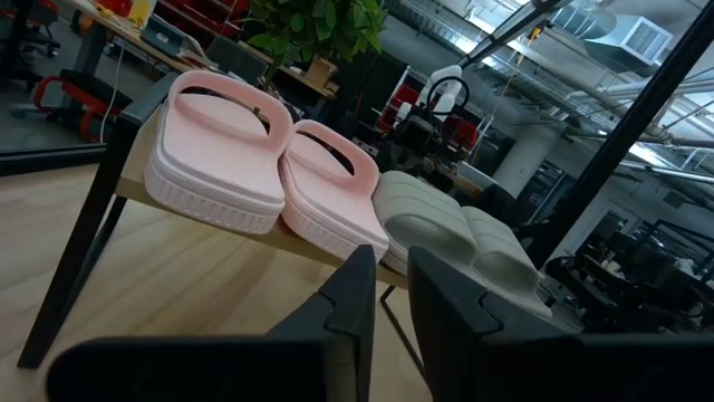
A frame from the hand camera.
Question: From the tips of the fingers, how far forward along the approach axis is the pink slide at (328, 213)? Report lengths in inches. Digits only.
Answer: 5.7

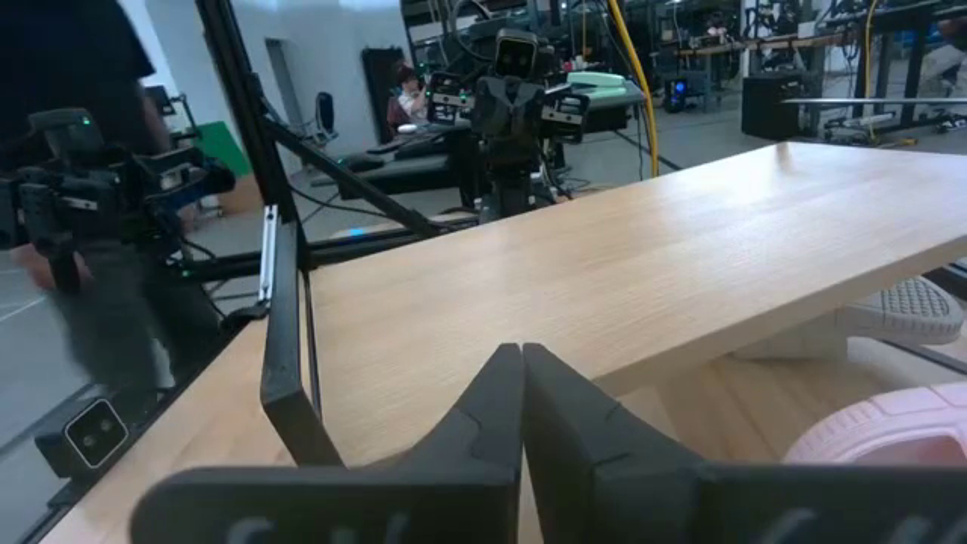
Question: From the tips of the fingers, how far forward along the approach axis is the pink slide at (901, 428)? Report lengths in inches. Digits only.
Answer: 2.2

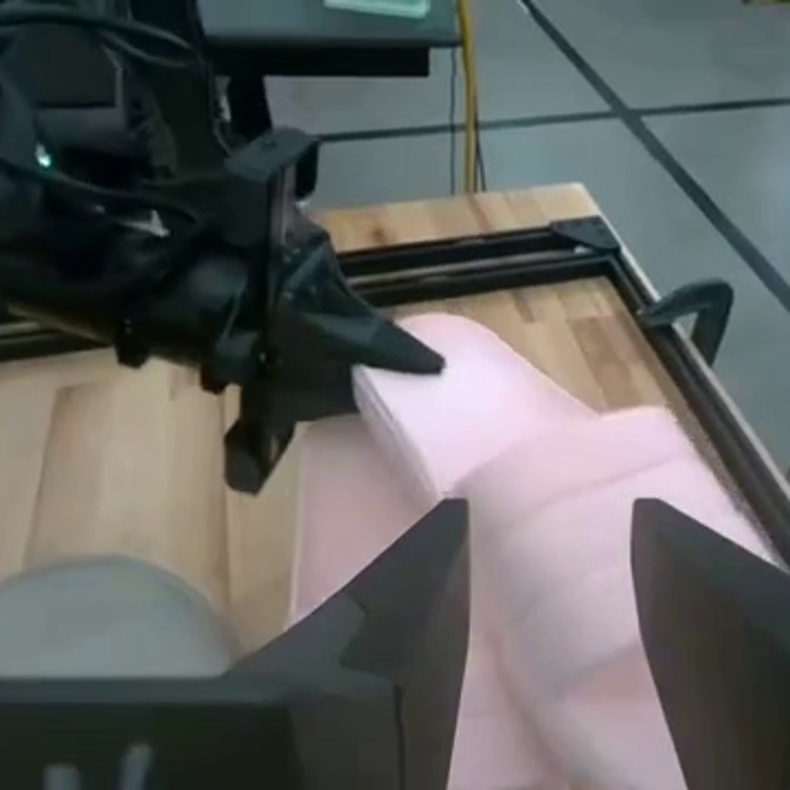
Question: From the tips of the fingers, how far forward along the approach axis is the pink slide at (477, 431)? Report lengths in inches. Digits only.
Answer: 7.0

